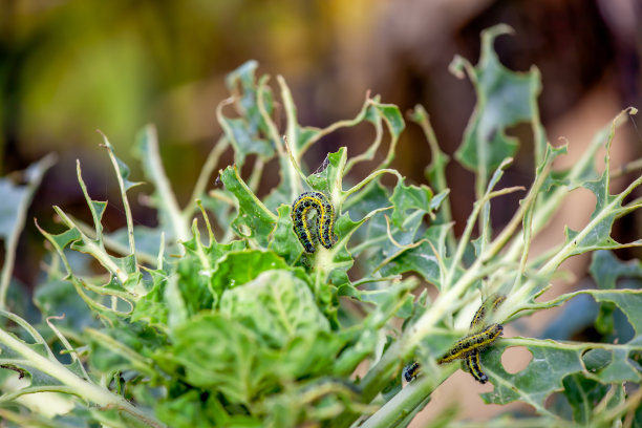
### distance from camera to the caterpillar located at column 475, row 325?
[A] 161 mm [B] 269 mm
B

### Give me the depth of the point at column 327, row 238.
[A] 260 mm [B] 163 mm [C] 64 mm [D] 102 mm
A

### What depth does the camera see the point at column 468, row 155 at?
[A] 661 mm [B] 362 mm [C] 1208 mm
B

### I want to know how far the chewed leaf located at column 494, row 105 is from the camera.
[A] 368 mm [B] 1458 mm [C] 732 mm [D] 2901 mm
A

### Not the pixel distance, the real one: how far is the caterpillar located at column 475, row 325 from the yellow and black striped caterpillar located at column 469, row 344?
9 mm

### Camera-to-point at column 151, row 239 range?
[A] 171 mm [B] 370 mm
B

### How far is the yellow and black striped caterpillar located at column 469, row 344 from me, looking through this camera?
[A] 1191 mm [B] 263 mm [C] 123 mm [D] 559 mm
B

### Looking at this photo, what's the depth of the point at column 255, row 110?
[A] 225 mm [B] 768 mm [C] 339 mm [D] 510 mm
C

